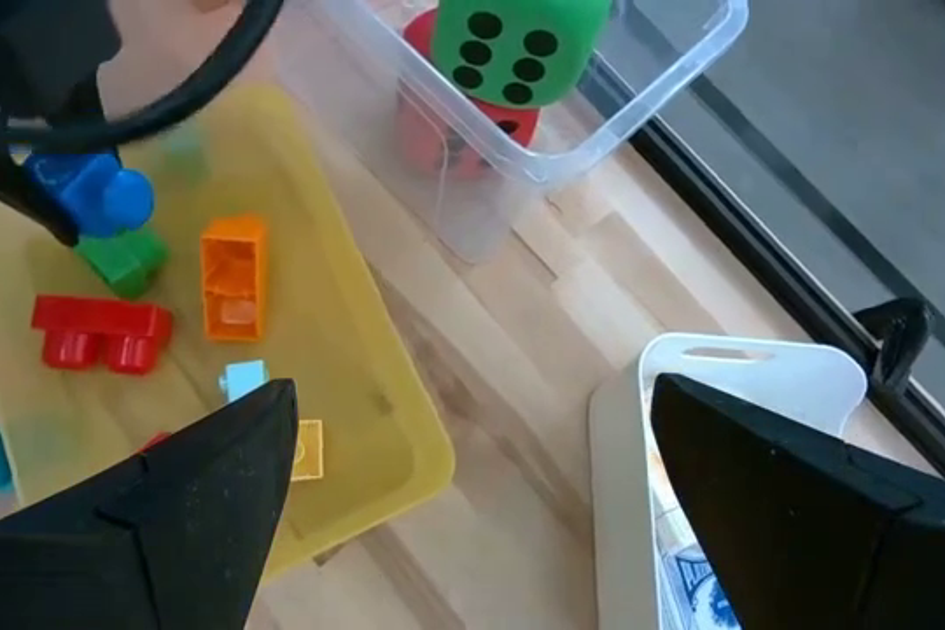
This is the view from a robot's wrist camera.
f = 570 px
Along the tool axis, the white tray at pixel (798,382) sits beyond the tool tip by 21 centimetres.
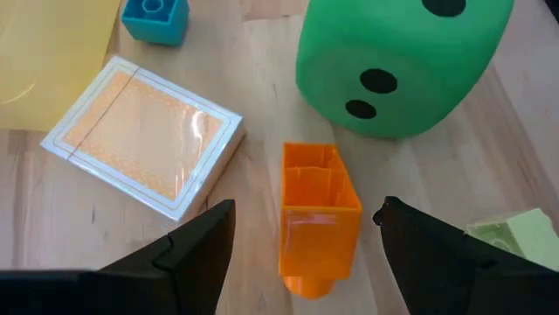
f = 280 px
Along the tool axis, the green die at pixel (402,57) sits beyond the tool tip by 2 centimetres.
